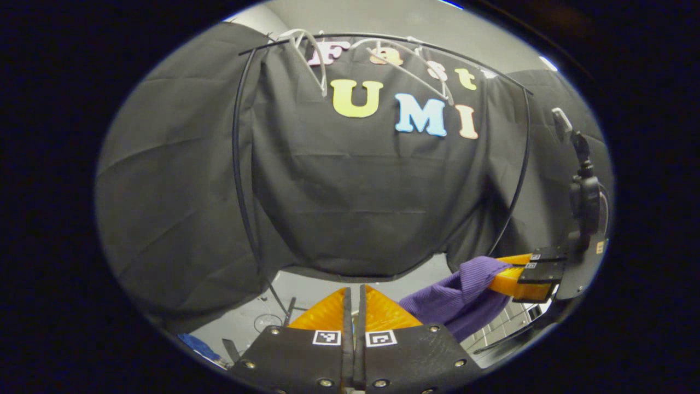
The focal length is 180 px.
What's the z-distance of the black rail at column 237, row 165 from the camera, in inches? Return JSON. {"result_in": 16.8}
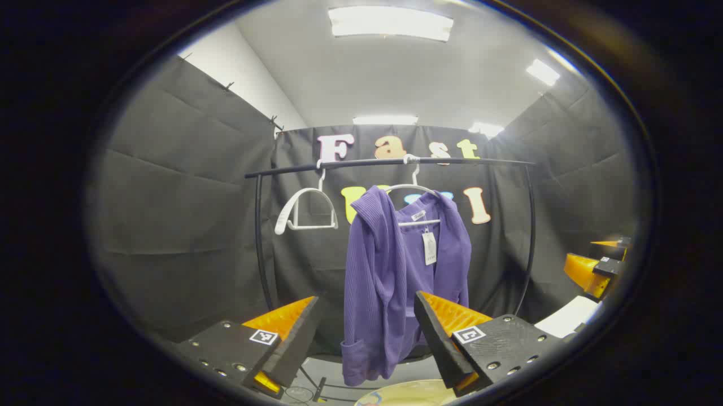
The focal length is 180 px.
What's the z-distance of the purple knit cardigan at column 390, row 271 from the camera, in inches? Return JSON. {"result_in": 12.5}
